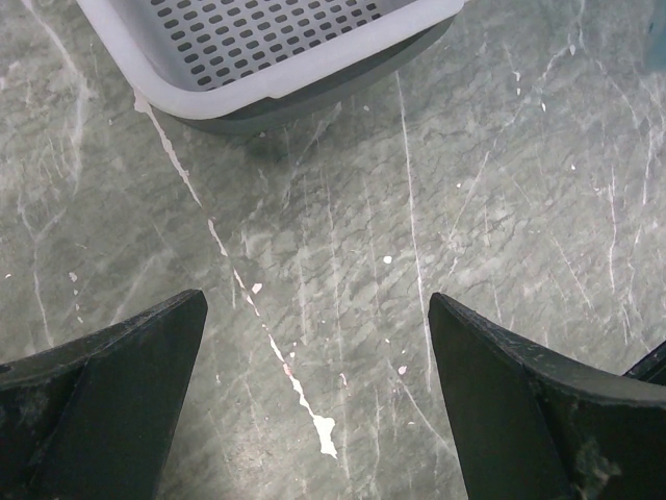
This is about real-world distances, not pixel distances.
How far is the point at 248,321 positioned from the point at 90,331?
0.111 meters

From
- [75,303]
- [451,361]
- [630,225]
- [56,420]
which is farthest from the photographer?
[630,225]

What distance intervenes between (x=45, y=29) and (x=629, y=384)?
382mm

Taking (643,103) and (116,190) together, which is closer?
(116,190)

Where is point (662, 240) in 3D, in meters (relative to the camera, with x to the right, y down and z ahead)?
(0.356, -0.014, 0.434)

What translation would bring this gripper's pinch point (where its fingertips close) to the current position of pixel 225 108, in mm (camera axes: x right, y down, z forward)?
(-57, -94, 64)

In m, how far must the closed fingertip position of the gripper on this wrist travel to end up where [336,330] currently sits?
0.189

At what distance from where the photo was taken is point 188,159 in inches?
12.18

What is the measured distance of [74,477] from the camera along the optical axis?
0.076m

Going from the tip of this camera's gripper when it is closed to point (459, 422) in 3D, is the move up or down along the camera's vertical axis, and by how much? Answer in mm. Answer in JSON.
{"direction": "down", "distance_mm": 29}

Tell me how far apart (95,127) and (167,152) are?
5.2 centimetres

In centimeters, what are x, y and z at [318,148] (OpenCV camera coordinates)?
(-1.1, -8.6, 33.7)

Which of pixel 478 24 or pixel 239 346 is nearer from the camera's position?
pixel 239 346

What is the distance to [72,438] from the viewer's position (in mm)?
74

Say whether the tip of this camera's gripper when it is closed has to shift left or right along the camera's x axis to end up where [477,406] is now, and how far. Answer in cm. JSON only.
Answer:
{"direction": "right", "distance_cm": 3.5}

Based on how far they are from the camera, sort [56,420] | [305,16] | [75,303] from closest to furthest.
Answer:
[56,420], [75,303], [305,16]

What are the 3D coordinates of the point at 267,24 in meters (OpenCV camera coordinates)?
(-0.052, -0.186, 0.330)

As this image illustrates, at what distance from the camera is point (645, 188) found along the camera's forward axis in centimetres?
43.1

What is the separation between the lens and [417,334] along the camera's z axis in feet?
1.156

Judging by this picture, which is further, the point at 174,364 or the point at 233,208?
the point at 233,208

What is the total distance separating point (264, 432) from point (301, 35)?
1.051 feet

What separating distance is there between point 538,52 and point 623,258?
228 mm

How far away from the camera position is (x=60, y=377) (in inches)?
2.87

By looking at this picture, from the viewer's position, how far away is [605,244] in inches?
16.22

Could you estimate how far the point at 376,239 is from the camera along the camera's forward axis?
34.6 cm

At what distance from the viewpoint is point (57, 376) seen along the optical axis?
0.073 meters

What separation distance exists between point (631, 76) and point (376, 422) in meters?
0.446
